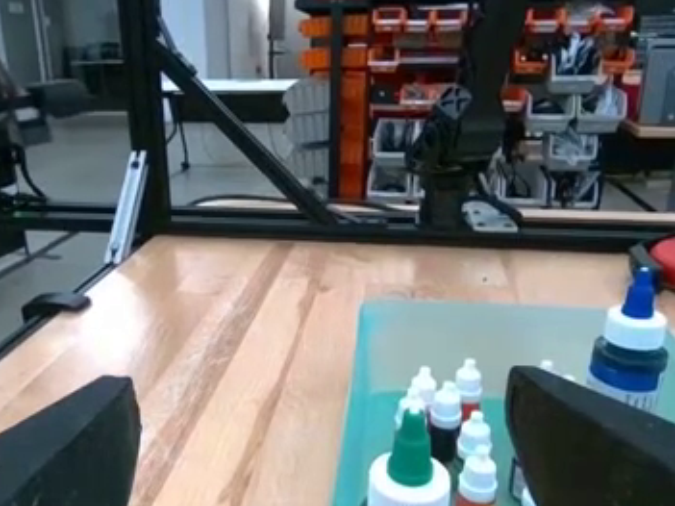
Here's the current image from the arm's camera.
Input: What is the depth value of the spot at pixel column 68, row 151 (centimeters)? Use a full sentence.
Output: In camera coordinates, the spot at pixel column 68, row 151 has a depth of 386.5 cm.
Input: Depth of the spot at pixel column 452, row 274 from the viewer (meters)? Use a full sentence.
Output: From the lens, the spot at pixel column 452, row 274 is about 0.664 m away.
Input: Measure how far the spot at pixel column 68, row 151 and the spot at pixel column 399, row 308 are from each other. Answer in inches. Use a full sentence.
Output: A straight line from the spot at pixel column 68, row 151 to the spot at pixel column 399, row 308 would be 155.2 in long.
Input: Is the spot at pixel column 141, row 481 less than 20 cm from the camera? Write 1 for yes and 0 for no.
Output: 0
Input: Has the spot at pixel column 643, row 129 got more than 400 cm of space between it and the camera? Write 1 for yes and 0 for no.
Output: 0
